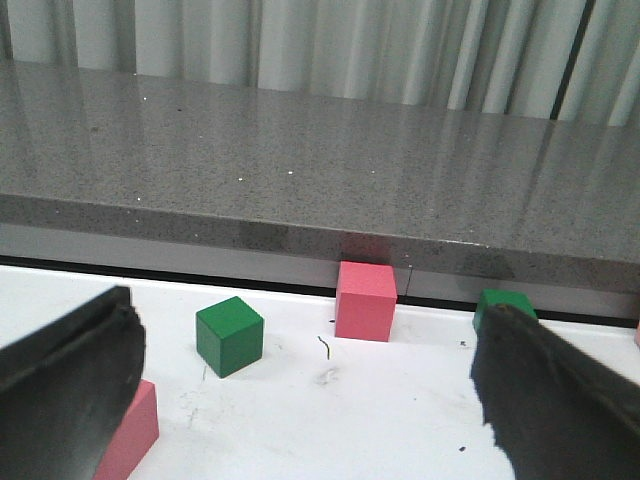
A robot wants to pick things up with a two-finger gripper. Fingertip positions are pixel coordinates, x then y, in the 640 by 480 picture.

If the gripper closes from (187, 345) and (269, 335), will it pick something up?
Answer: Yes

